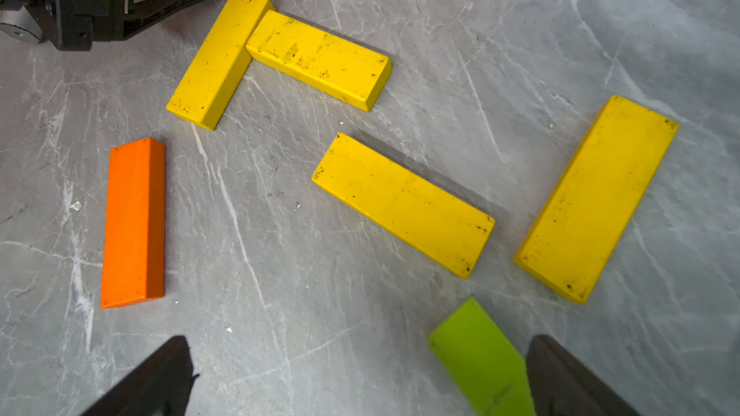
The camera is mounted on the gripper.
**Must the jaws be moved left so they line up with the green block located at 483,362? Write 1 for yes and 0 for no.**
0

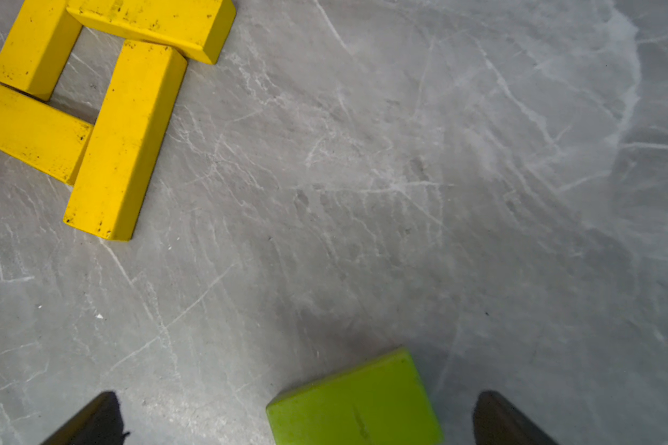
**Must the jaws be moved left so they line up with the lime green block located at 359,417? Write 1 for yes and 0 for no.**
0

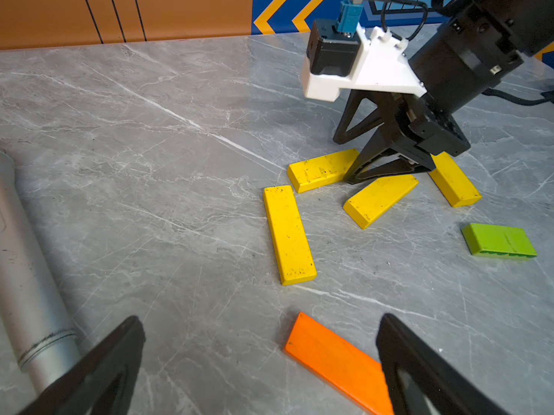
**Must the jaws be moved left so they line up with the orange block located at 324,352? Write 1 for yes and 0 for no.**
0

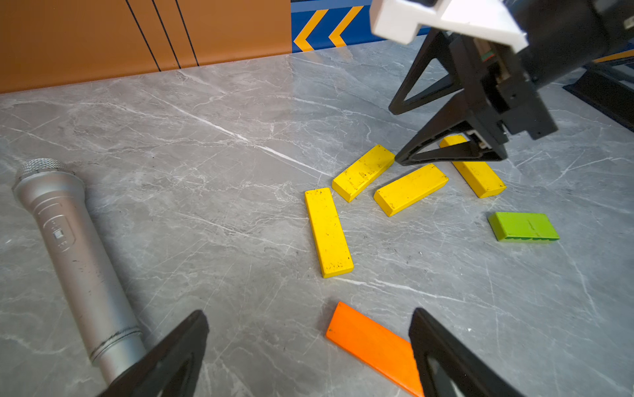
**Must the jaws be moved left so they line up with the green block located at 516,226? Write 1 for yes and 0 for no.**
0

